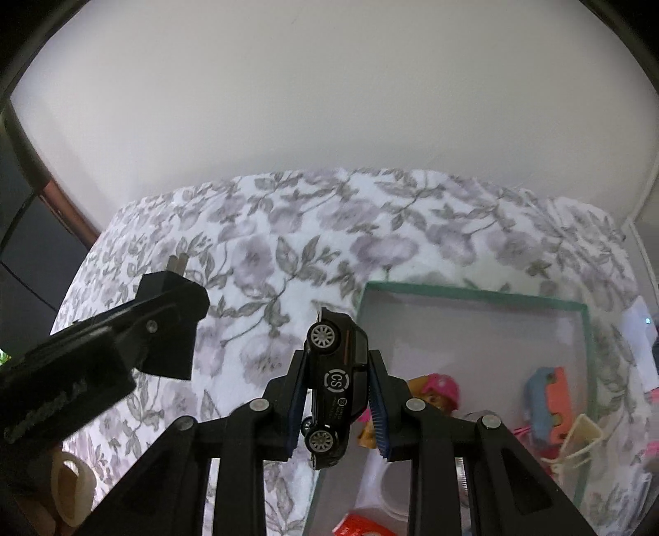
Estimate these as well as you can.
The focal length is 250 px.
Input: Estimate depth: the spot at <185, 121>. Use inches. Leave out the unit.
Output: 14
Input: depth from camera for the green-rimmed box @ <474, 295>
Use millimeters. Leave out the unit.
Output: 195
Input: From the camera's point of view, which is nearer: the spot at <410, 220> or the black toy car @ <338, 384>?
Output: black toy car @ <338, 384>
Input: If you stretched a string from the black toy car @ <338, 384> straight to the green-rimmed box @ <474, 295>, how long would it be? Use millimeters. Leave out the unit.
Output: 157
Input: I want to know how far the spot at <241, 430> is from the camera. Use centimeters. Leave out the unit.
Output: 6
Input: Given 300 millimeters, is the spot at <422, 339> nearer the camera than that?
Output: yes
